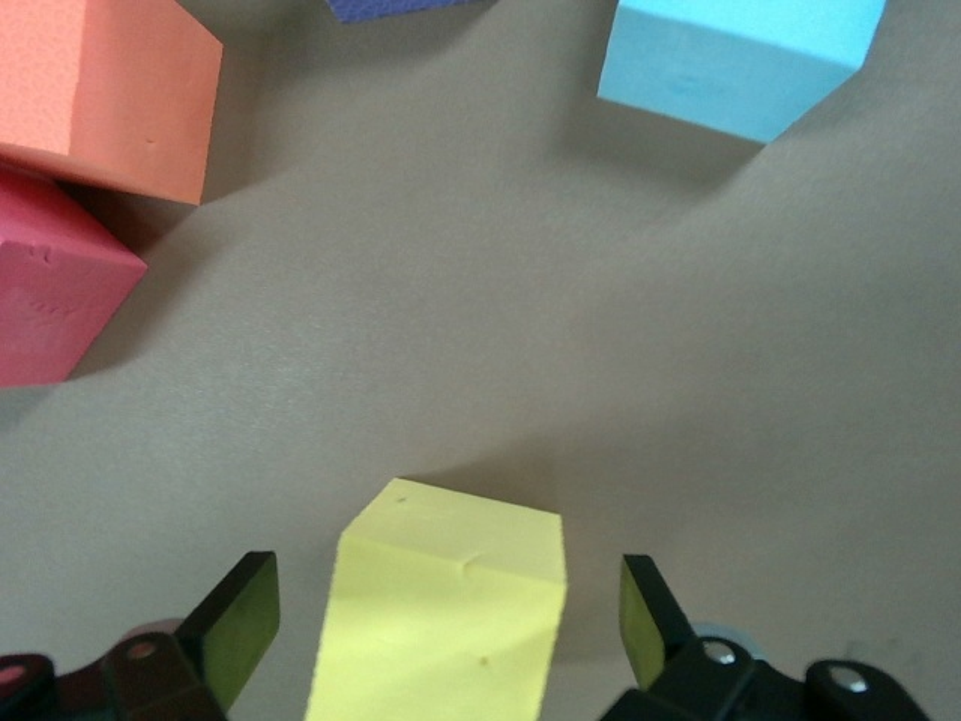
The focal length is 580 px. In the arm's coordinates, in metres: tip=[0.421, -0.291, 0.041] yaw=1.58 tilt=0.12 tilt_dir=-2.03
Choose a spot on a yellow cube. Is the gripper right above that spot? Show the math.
Yellow cube: at (445, 616)
Where the gripper would land: (448, 586)
Gap right in the picture ≈ 0.001 m
Gap up in the picture ≈ -0.004 m
Picture right, in the arm's axes = (cos(yaw), sin(yaw)) = (cos(1.58), sin(1.58)) = (-0.009, 1.000)
Picture up, in the arm's axes = (-sin(yaw), cos(yaw)) = (-1.000, -0.009)
Move = gap right · picture right + gap up · picture up = 0.001 · (-0.009, 1.000) + (-0.004) · (-1.000, -0.009) = (0.004, 0.001) m
New position = tip + move = (0.421, -0.291) + (0.004, 0.001) = (0.425, -0.290) m
Distance to move = √(0.004² + 0.001²) = 0.004 m
Lined up (within 0.02 m)? 0.004 < 0.02, so yes
